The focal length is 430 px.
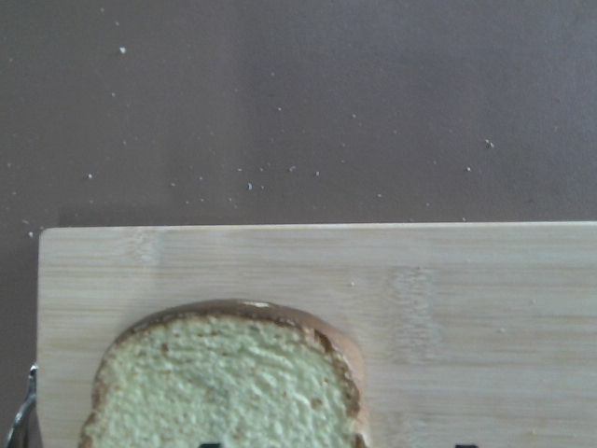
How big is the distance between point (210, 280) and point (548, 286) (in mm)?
136

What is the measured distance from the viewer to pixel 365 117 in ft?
0.627

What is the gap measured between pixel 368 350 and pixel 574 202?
0.345 ft

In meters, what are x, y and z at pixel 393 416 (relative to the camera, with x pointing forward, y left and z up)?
(0.171, -0.037, -0.077)

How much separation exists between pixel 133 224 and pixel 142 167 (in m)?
0.027

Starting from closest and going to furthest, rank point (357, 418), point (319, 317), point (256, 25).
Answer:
1. point (357, 418)
2. point (319, 317)
3. point (256, 25)

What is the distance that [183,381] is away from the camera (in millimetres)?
161

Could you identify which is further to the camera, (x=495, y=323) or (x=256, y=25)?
(x=256, y=25)

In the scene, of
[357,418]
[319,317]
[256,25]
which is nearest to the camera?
[357,418]

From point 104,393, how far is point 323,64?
164 millimetres

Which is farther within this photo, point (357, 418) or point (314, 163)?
point (314, 163)

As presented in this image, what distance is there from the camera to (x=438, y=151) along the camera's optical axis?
187mm

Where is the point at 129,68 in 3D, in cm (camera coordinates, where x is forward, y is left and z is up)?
(20.7, 8.2, 7.4)

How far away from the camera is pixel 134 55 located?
206mm

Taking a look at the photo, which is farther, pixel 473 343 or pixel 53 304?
pixel 53 304

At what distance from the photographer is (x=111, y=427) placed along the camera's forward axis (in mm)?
164

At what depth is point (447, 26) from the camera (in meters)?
0.188

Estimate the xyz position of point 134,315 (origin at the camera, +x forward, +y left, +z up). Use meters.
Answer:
(0.186, 0.071, -0.040)

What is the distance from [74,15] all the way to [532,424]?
273mm

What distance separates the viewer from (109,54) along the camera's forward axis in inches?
8.20

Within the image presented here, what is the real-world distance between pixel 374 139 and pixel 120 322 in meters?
0.137

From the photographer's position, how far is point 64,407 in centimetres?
18.7

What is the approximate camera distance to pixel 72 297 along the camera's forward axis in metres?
0.190
